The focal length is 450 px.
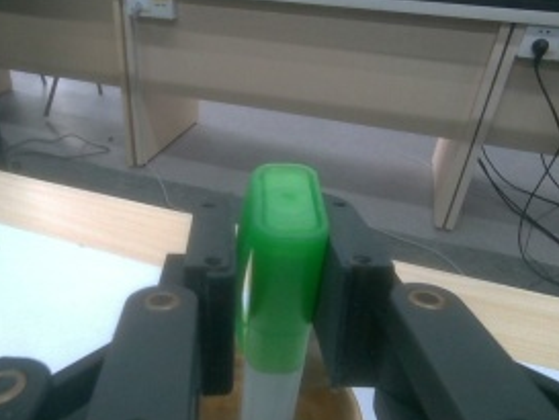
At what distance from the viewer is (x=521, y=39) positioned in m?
1.257

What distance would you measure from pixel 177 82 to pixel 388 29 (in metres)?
0.723

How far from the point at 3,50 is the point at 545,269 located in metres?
2.098

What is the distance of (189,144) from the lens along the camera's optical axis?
1.993 m

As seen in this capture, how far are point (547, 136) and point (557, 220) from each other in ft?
1.635

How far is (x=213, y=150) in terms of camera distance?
6.491 feet

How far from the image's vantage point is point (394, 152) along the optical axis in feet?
6.988

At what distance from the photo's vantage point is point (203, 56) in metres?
1.481

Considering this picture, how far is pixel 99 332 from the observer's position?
10.05 inches

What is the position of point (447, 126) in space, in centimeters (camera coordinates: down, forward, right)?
(-26.6, 146.4, 52.5)

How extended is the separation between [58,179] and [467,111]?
1.467 metres

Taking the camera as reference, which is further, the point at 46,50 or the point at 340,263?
the point at 46,50

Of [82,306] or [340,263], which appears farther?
[82,306]

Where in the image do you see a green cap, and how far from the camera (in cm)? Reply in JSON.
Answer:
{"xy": [283, 253], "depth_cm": 8.4}

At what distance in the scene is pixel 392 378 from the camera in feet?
0.243

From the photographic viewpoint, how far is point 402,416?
0.070 metres

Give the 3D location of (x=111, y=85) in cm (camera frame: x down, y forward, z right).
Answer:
(-47.0, 160.2, -63.1)

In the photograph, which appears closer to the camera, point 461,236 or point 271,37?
point 271,37
